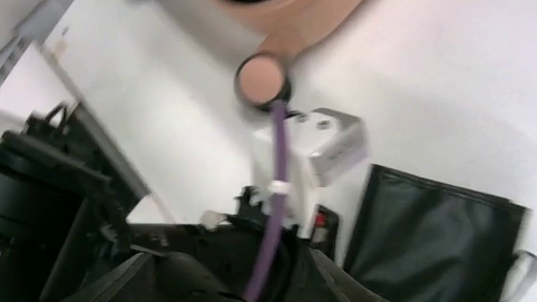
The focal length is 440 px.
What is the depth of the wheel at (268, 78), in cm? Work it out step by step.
Actual size ≈ 5.5 cm
Edges: (237, 94), (287, 69)
Apparent size = √((287 - 237)² + (94 - 69)²) = 56 px
Depth = focal length × actual size / apparent size = 440 × 5.5 / 56 = 43.2 cm
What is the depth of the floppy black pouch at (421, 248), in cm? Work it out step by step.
Actual size ≈ 14.4 cm
Edges: (354, 228), (530, 281)
Apparent size = √((530 - 354)² + (281 - 228)²) = 184 px
Depth = focal length × actual size / apparent size = 440 × 14.4 / 184 = 34.4 cm
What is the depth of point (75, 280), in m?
0.191
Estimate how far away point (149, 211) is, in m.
0.542
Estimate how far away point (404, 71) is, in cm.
42.2
